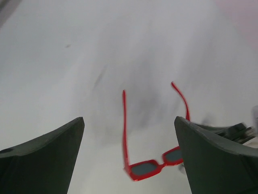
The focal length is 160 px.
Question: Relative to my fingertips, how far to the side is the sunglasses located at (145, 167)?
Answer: right: 2.9 cm

